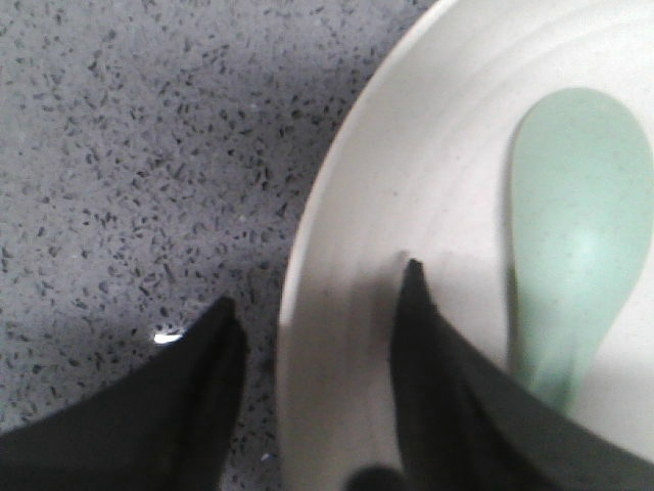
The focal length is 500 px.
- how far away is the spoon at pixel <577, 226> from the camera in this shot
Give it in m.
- The camera is 0.128 m from the spoon at pixel <577, 226>.
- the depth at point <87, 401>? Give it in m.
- About 0.076 m from the camera.
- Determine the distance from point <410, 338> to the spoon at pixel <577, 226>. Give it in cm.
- Just about 5.4 cm.
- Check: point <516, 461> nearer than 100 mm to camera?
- Yes
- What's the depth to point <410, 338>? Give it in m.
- 0.111 m.
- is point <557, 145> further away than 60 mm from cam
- Yes
